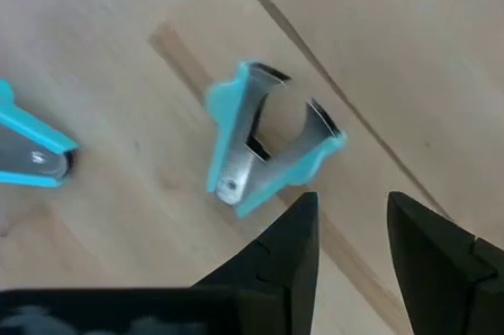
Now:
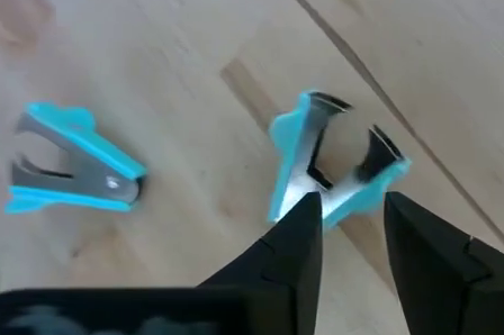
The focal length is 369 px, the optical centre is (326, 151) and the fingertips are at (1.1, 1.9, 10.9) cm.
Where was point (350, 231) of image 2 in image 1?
[288, 199]
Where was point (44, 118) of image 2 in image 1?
out of view
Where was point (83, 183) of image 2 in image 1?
[5, 160]
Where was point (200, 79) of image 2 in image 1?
[129, 46]
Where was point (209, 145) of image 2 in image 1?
[141, 116]
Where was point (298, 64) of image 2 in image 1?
[231, 32]
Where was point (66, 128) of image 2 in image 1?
out of view
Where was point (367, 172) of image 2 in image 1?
[305, 145]
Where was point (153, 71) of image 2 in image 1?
[77, 38]
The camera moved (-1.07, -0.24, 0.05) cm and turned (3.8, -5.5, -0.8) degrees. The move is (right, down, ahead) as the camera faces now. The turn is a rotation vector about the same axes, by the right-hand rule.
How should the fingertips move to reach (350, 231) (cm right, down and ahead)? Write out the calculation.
In image 1: (288, 199)
Lens distortion: small
With the camera's turn undone = (288, 199) rotated by (-3.8, 5.5, 0.8) degrees = (323, 224)
Parallax in x = 323 − 350 = -27 px
Pixels from centre = 323 − 326 = -3 px
Depth = (focal length × move right − pixels from centre × move ahead) / parallax = (369 × (-1.07) − (-3) × 0.05) / (-27) = (-394.83 − (-0.15)) / (-27) = -394.68 / (-27) = 14.6 cm
Right of the camera = (x − centre x) × depth / focal length = (350 − 326) × 14.6 / 369 = 0.9 cm
Down from the camera = (y − centre y) × depth / focal length = (231 − 151) × 14.6 / 369 = 3.2 cm
From the fingertips = (right, down, depth) − fingertips = (0.9, 3.2, 14.6) − (1.1, 1.9, 10.9) = (-0.2, 1.3, 3.7) cm
Between the fingers? no
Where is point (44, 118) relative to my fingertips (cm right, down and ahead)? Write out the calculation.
In image 1: out of view, so can't triangulate
Depth ≈ 15.0 cm
Right of the camera = (x − centre x) × depth / focal length = (44 − 326) × 15.0 / 369 = -11.5 cm
Down from the camera = (y − centre y) × depth / focal length = (118 − 151) × 15.0 / 369 = -1.3 cm
From the fingertips = (right, down, depth) − fingertips = (-11.5, -1.3, 15.0) − (1.1, 1.9, 10.9) = (-12.6, -3.2, 4.1) cm
Between the fingers? no
